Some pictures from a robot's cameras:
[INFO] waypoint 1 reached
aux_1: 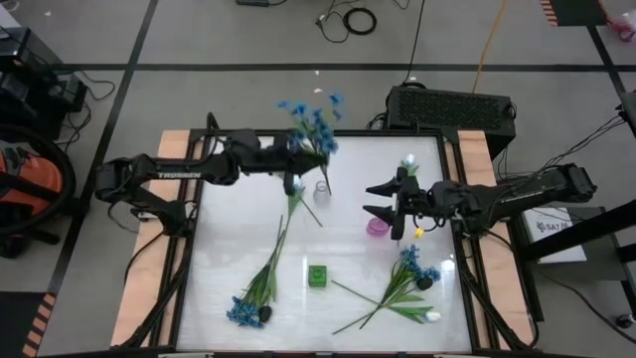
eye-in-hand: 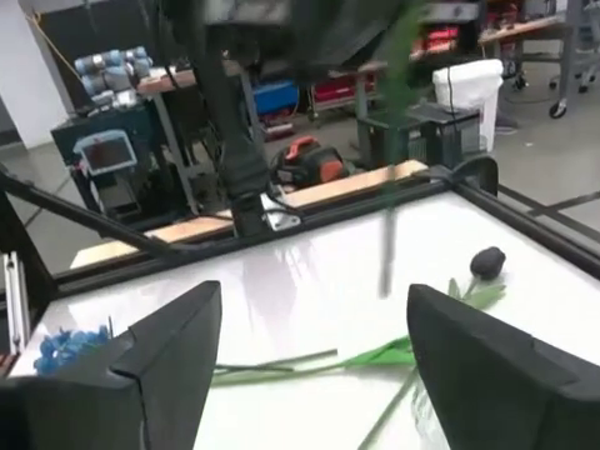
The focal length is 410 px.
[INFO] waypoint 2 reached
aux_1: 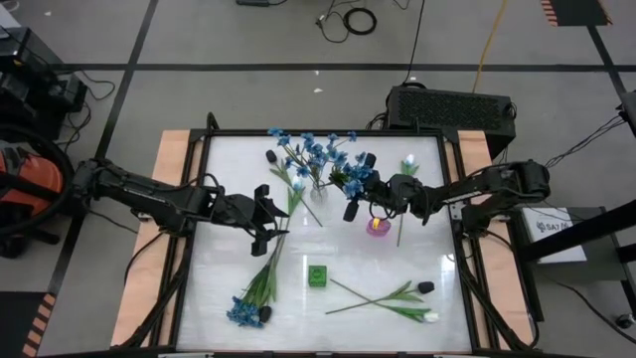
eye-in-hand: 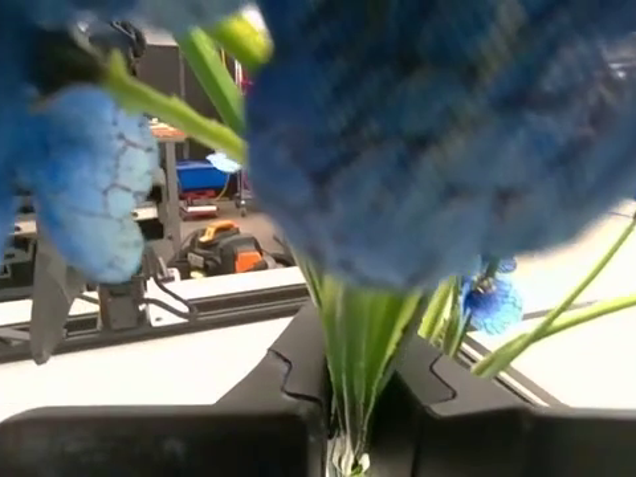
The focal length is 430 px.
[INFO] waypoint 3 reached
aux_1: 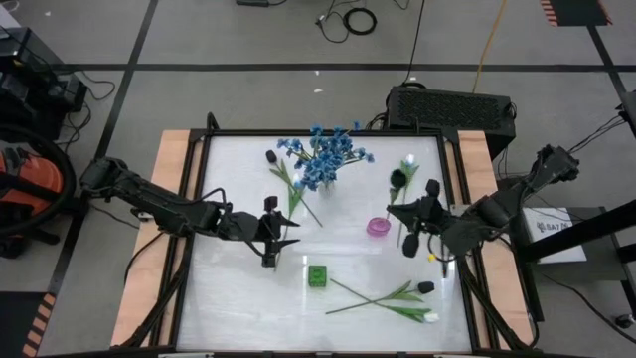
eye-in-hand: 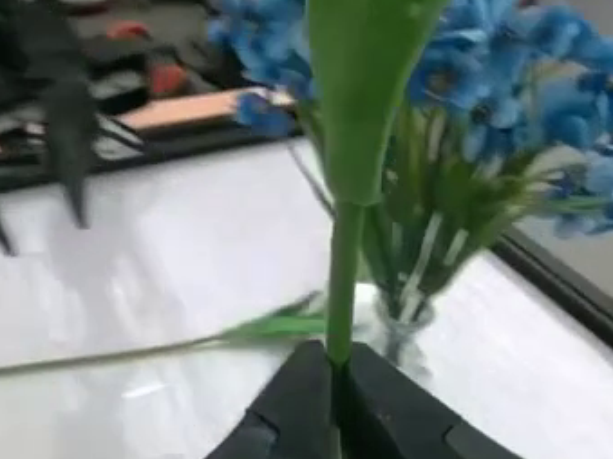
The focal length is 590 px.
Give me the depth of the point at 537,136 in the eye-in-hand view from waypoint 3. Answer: About 10.3 in.
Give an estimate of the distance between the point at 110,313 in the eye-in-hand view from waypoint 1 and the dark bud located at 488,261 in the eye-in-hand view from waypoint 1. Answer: About 20.7 in.
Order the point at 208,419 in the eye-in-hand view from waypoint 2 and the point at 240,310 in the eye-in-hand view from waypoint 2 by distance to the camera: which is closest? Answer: The point at 208,419 in the eye-in-hand view from waypoint 2.
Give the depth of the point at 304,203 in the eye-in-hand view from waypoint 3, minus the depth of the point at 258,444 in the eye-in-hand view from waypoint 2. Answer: 24.9 in.
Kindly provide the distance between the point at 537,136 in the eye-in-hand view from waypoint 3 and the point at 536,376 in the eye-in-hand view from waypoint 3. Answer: About 10.9 in.
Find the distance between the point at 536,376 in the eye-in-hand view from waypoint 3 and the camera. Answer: About 18.6 in.
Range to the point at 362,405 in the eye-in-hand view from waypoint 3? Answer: About 3.2 in.
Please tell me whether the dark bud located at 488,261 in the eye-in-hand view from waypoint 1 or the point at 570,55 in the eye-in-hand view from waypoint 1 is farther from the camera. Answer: The point at 570,55 in the eye-in-hand view from waypoint 1.
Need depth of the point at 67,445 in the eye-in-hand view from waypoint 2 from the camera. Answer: About 1.3 in.
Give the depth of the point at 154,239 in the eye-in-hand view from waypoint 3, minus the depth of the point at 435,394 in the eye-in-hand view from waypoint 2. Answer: 20.9 in.
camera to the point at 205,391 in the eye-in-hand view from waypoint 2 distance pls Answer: About 17.8 in.
